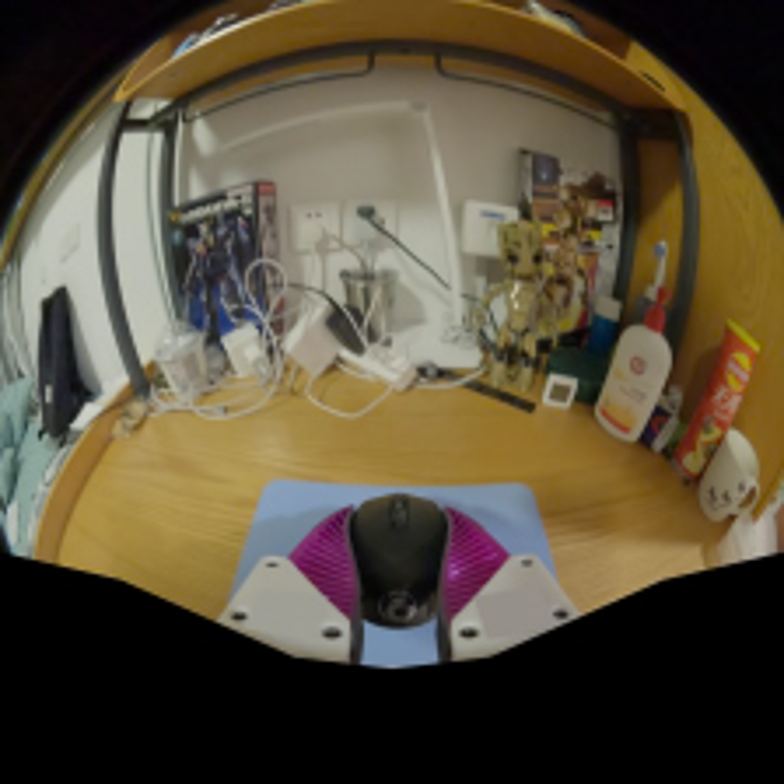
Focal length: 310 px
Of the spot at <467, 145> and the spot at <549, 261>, the spot at <467, 145> is higher.
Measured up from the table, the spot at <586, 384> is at 2.8 cm.
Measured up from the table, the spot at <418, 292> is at 8.2 cm.
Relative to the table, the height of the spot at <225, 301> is 10.9 cm.
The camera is 23.7 cm above the table.
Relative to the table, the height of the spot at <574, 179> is 32.2 cm.
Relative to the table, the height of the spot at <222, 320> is 7.6 cm.
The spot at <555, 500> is 0.0 cm above the table.
